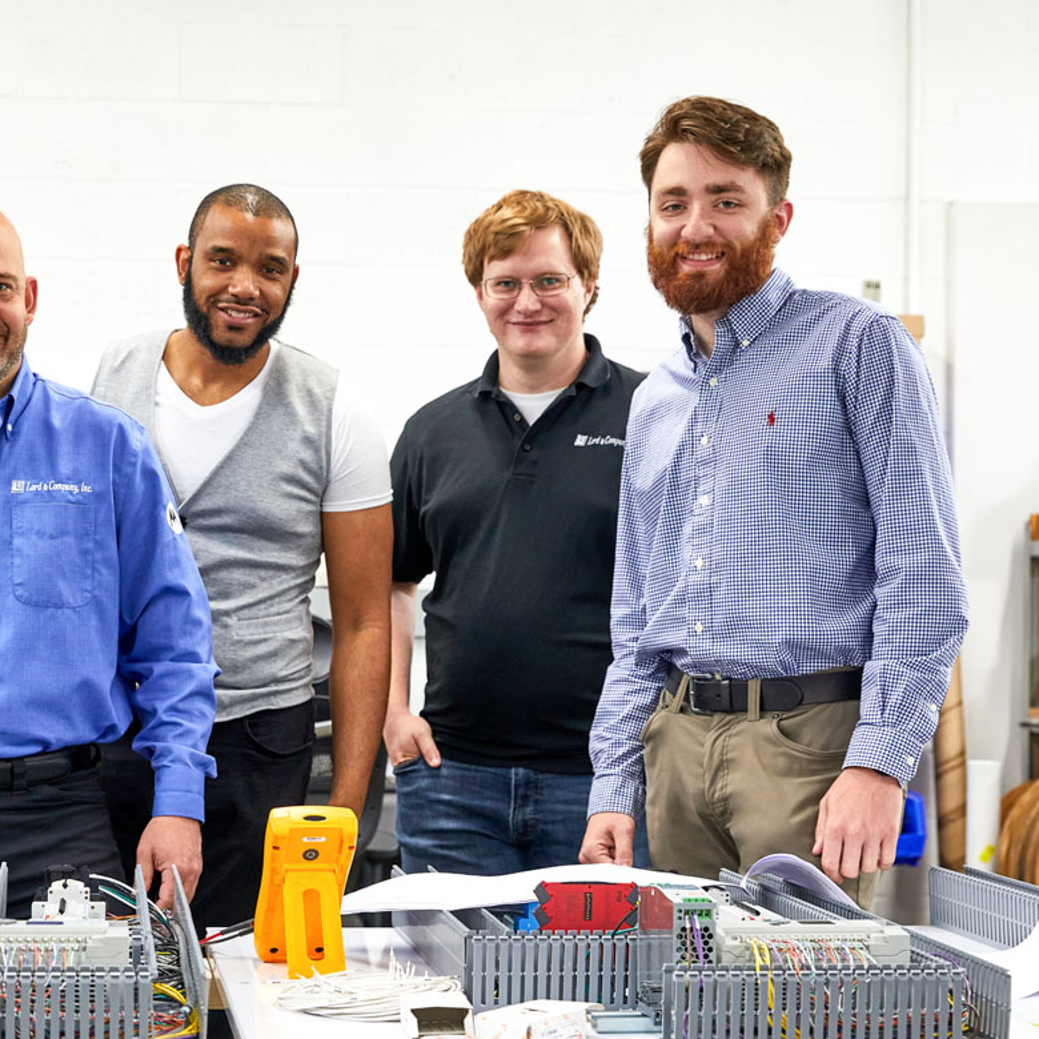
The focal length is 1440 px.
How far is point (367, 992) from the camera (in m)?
1.367
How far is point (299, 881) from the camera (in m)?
1.469
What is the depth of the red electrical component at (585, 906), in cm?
139.6
